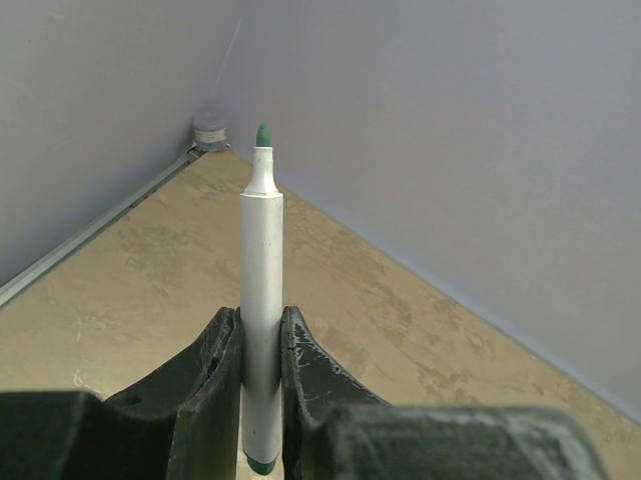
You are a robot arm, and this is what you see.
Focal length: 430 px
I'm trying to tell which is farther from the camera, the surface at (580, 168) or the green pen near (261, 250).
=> the surface at (580, 168)
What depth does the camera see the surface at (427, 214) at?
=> 758 millimetres
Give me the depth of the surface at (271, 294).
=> 124 millimetres
